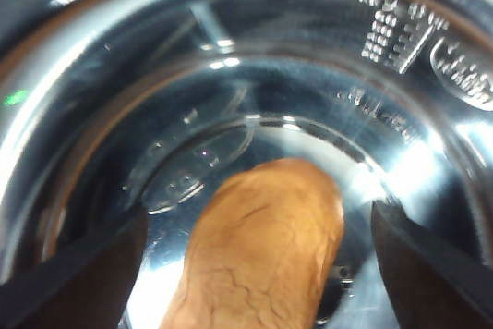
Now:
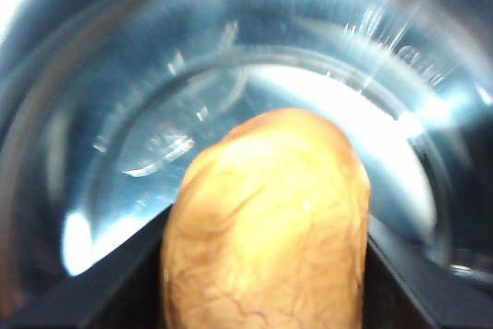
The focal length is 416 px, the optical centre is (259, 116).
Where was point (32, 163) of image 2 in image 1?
[82, 200]
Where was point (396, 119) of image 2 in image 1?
[372, 174]
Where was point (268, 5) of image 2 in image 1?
[272, 82]
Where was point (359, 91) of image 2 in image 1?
[343, 150]
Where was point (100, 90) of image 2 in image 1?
[139, 143]
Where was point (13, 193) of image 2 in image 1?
[65, 224]
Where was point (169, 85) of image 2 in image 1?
[193, 141]
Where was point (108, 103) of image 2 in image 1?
[144, 154]
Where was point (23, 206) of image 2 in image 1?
[72, 235]
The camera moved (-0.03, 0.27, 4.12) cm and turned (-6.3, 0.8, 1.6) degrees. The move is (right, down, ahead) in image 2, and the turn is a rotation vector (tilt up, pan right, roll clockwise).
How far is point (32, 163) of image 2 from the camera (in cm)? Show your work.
Same point in image 1: (82, 200)
Lens distortion: small
Without the rotation = (82, 200) rotated by (6.3, -0.8, -1.6) degrees = (80, 159)
Disparity in x = 80 − 32 = 48 px
Pixels from centre = 80 − 259 = -179 px
Depth = (focal length × move right − pixels from centre × move ahead) ÷ disparity = (416 × (-0.03) − (-179) × 4.12) ÷ 48 = (-12.48 − (-737.48)) ÷ 48 = 725 ÷ 48 = 15.1 cm
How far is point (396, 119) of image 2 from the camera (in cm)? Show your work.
Same point in image 1: (372, 174)
Lens distortion: small
Without the rotation = (372, 174) rotated by (6.3, -0.8, -1.6) degrees = (366, 125)
Disparity in x = 366 − 396 = -30 px
Pixels from centre = 366 − 259 = 107 px
Depth = (focal length × move right − pixels from centre × move ahead) ÷ disparity = (416 × (-0.03) − 107 × 4.12) ÷ (-30) = (-12.48 − 440.84) ÷ (-30) = -453.32 ÷ (-30) = 15.1 cm
